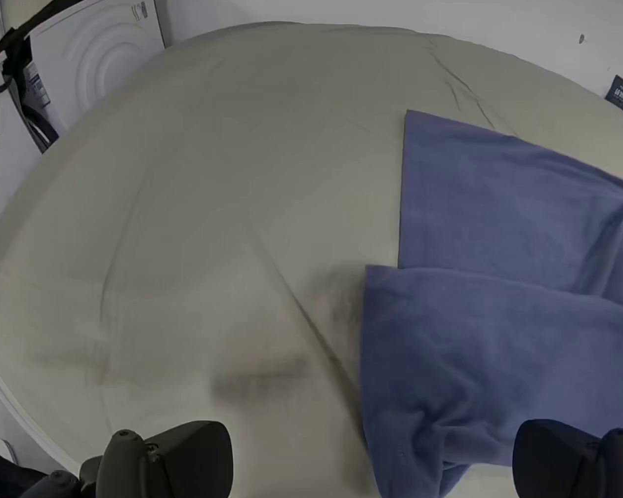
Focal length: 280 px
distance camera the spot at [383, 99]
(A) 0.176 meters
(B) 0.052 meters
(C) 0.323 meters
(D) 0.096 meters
(C)

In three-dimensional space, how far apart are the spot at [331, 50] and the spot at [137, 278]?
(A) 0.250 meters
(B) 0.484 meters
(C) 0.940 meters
(B)

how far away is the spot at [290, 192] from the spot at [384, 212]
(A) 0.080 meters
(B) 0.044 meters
(A)

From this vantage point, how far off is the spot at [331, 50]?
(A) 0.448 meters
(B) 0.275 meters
(A)

